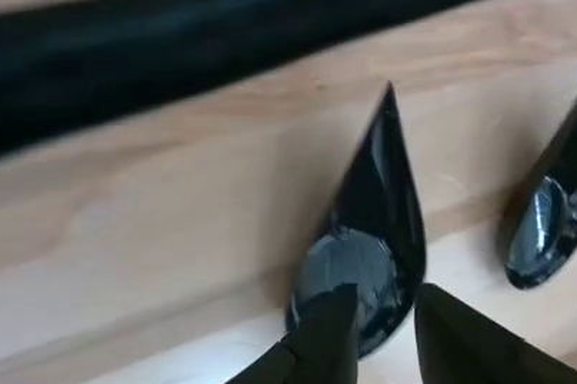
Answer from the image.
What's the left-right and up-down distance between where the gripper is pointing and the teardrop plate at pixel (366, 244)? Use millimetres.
left 5 millimeters and up 3 millimeters

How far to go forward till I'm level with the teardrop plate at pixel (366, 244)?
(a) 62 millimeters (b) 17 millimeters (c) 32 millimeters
c

